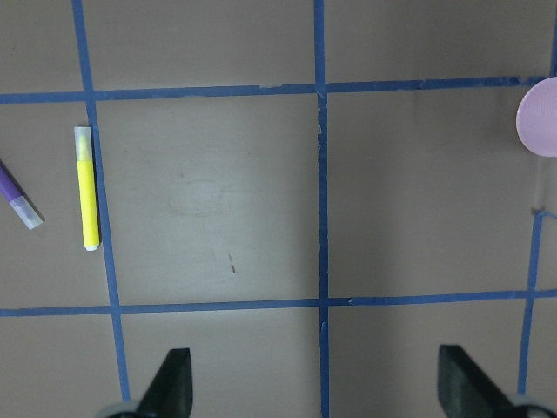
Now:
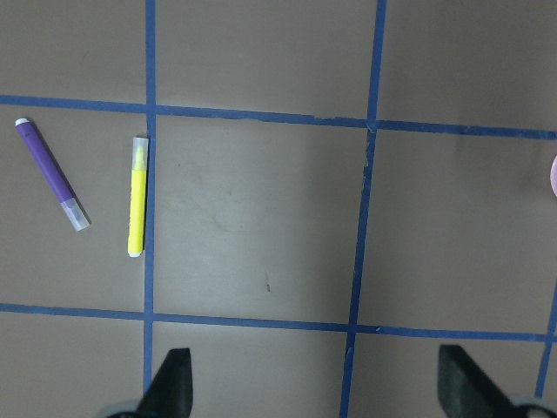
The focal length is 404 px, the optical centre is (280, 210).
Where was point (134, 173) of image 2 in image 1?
[80, 164]
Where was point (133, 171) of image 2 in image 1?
[79, 163]
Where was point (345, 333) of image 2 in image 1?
[317, 308]
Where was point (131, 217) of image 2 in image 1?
[83, 209]
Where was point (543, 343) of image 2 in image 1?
[524, 300]
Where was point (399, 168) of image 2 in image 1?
[354, 132]
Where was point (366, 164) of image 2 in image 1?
[320, 131]
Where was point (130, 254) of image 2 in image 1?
[87, 248]
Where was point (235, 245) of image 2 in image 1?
[194, 228]
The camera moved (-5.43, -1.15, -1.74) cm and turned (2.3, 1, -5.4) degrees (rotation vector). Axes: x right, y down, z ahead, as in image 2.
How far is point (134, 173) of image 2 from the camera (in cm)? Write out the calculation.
Same point in image 1: (80, 164)
Lens distortion: small
Without the rotation = (80, 164) rotated by (-2.3, -1, 5.4) degrees = (77, 161)
Shift in x = 77 - 134 = -57 px
Pixels from centre = 77 - 280 = -203 px
Depth = (focal length * move right - pixels from centre * move ahead) / shift = (404 * (-5.43) - (-203) * (-1.74)) / (-57) = (-2193.72 - 353.22) / (-57) = -2546.94 / (-57) = 44.7 cm
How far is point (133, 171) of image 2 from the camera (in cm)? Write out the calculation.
Same point in image 1: (79, 163)
Lens distortion: small
Without the rotation = (79, 163) rotated by (-2.3, -1, 5.4) degrees = (76, 160)
Shift in x = 76 - 133 = -57 px
Pixels from centre = 76 - 280 = -204 px
Depth = (focal length * move right - pixels from centre * move ahead) / shift = (404 * (-5.43) - (-204) * (-1.74)) / (-57) = (-2193.72 - 354.96) / (-57) = -2548.68 / (-57) = 44.7 cm
